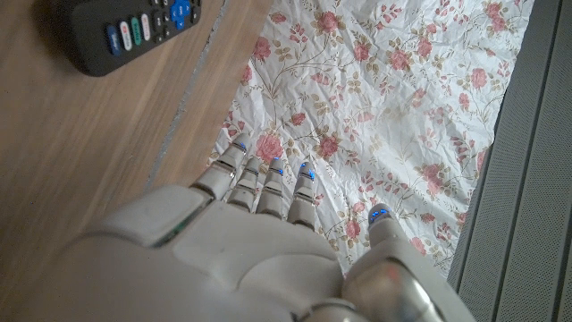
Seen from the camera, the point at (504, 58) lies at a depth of 67.3 cm.
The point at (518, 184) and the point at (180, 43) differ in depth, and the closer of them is the point at (180, 43).
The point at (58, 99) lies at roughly 12.5 cm from the camera.
